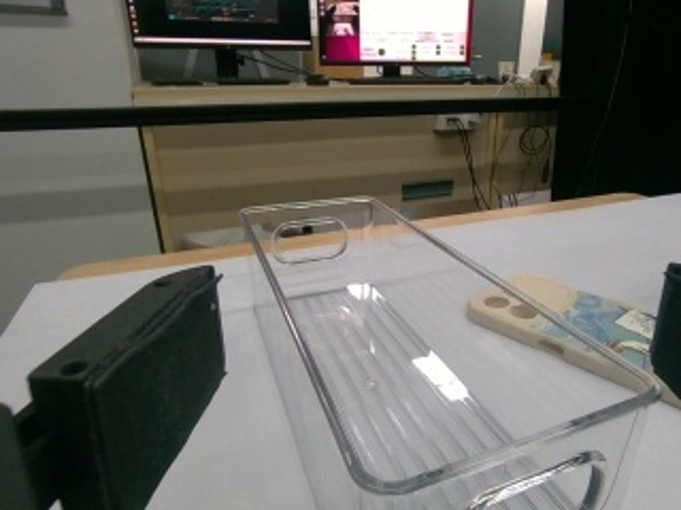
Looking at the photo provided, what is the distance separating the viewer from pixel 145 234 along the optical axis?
1.403m

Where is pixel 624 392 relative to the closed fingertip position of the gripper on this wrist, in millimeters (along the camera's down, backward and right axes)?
(38, -31, 73)

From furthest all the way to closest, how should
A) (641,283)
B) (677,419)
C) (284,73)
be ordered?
(284,73) → (641,283) → (677,419)

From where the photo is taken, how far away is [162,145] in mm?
1368

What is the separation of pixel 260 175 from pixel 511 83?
38.47 inches

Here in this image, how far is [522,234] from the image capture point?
48.1cm

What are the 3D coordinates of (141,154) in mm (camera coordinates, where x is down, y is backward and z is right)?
(-279, -1329, -543)

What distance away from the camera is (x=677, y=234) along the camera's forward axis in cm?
46.7

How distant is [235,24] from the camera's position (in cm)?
165.7

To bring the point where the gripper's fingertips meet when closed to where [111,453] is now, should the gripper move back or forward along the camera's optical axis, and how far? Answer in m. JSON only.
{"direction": "back", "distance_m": 0.052}

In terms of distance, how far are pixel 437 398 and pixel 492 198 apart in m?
1.669

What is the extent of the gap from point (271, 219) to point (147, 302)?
10.05 inches

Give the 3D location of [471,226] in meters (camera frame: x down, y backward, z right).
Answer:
(-0.033, -0.511, 0.149)

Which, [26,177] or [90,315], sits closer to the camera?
[90,315]

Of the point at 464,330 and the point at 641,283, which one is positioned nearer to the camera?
the point at 464,330

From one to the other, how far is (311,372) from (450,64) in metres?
1.964

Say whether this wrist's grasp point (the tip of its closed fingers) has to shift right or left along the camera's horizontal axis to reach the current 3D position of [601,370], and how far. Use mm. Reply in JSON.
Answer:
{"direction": "right", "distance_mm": 69}

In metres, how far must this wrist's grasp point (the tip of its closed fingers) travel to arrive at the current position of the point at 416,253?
0.168

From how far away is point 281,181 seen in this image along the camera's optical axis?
151.3cm

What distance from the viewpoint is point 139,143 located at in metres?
1.320

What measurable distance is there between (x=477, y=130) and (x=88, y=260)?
4.377 feet

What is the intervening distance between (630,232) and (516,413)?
0.372 m

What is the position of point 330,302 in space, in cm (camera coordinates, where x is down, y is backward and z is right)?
(3.6, -34.7, -0.6)

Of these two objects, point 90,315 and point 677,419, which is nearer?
point 677,419

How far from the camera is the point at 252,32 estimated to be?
1.683m

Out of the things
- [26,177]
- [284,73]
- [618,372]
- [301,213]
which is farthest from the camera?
[284,73]

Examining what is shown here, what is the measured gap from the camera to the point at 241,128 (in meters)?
1.413
